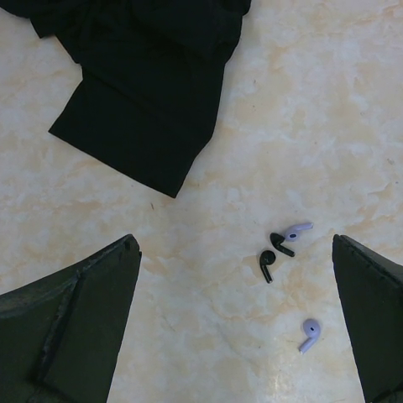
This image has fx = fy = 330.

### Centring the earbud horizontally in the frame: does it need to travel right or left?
left

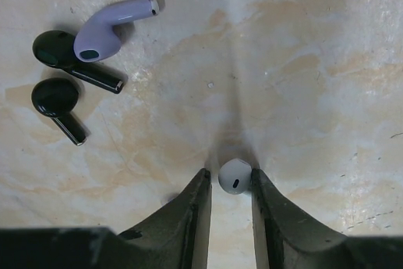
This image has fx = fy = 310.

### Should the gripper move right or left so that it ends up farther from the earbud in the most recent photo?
right

